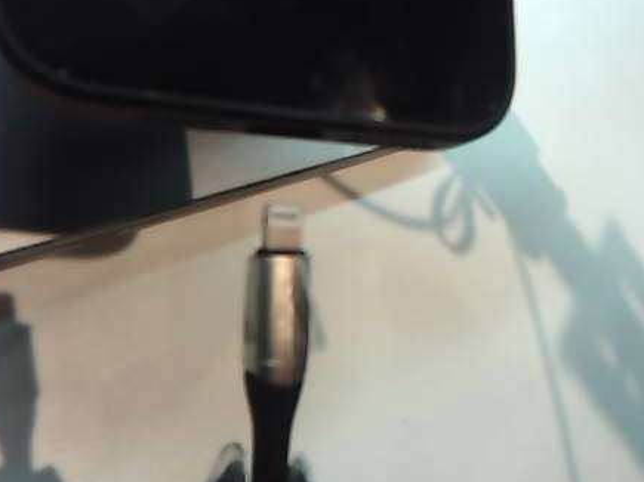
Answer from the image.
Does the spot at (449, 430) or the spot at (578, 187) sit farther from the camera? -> My answer is the spot at (578, 187).
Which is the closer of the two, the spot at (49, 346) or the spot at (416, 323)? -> I'd say the spot at (49, 346).
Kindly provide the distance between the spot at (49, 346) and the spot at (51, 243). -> About 26 mm apart.
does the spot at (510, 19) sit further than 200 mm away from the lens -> No.
